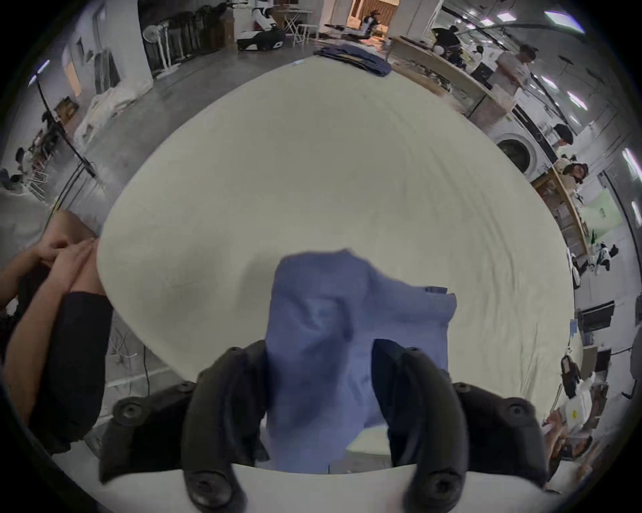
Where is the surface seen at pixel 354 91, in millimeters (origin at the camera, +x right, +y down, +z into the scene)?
(85, -431, 365)

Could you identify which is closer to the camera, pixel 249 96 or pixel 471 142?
pixel 249 96

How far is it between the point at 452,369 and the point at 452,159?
1.471 feet

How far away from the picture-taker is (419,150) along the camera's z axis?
327 mm

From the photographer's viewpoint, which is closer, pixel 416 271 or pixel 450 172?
pixel 416 271

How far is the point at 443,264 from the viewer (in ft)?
0.85

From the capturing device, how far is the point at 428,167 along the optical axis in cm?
31.4

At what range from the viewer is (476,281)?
0.860ft

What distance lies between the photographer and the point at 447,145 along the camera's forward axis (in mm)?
370

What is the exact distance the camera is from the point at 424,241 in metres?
0.26

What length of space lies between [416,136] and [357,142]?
6.87 inches

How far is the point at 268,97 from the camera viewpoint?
1.009ft

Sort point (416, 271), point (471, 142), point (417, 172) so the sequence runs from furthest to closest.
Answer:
point (471, 142)
point (417, 172)
point (416, 271)

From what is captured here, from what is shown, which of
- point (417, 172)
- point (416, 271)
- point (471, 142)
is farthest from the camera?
point (471, 142)

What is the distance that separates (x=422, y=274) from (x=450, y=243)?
0.09 metres

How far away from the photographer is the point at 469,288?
0.26 metres

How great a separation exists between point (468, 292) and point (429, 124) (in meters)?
0.45

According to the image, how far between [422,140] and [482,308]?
0.38 m

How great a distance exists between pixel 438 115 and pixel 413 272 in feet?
1.96

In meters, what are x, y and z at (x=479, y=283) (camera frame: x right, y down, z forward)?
(0.282, 0.046, 0.262)

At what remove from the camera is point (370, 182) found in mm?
277

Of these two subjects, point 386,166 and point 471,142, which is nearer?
point 386,166

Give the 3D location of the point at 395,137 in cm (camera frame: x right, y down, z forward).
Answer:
(15.3, -24.7, 32.3)
